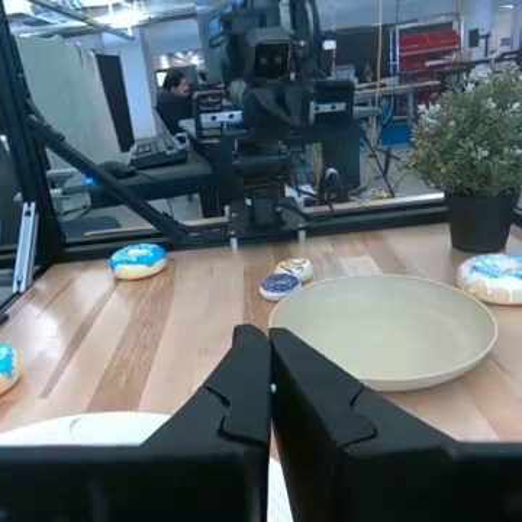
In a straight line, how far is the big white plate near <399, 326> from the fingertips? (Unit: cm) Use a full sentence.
The straight-line distance between the gripper tips and the big white plate near <399, 326> is 38.2 cm.
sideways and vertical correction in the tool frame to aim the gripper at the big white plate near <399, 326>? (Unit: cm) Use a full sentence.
The sideways and vertical offset from the gripper's axis to the big white plate near <399, 326> is 16.1 cm right and 15.9 cm down.
